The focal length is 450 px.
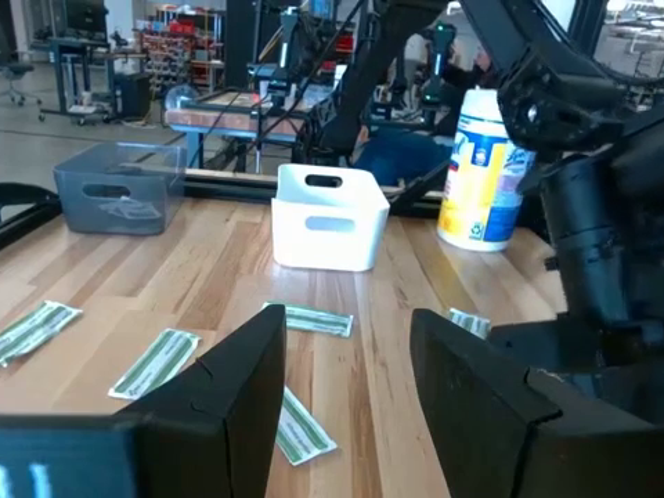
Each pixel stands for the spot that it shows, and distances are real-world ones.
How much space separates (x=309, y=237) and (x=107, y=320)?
230 millimetres

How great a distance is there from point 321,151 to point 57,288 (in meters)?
0.420

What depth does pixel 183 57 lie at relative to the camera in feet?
14.148

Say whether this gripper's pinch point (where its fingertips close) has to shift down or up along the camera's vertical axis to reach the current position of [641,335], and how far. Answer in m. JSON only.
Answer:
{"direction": "down", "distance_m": 0.032}

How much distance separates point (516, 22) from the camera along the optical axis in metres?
0.356

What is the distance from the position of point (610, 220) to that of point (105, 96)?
16.935 ft

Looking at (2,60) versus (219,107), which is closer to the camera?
(219,107)

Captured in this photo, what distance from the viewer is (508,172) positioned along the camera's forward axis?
605 millimetres

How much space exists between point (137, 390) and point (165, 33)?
4738 mm

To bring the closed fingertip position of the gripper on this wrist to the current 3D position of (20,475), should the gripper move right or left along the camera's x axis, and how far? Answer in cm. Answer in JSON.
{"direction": "left", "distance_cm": 3.1}

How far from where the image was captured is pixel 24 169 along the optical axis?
10.466 feet

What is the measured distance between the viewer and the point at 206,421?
5.4 centimetres

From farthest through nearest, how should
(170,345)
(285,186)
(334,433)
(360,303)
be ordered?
1. (285,186)
2. (360,303)
3. (170,345)
4. (334,433)

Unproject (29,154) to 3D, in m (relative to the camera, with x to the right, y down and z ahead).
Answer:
(-2.457, -0.770, 3.536)

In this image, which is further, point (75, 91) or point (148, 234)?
point (75, 91)

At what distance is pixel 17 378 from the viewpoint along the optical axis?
0.321m

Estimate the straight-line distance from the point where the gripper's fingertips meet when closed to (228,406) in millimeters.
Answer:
54

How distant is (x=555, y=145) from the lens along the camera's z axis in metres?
0.320

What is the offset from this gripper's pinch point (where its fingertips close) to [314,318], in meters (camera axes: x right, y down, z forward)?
(-0.024, 0.049, 0.332)

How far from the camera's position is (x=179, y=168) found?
673mm

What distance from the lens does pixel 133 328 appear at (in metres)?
0.395

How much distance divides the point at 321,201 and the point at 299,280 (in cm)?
19.3

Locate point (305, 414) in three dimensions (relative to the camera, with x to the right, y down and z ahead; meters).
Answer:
(-0.020, 0.119, 0.320)

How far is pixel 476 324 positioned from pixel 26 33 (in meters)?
6.012

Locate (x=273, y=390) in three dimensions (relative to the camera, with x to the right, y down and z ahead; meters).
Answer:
(-0.011, 0.027, 0.084)

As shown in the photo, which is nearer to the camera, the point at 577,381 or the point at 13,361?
the point at 577,381

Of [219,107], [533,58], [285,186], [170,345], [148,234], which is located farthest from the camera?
[219,107]
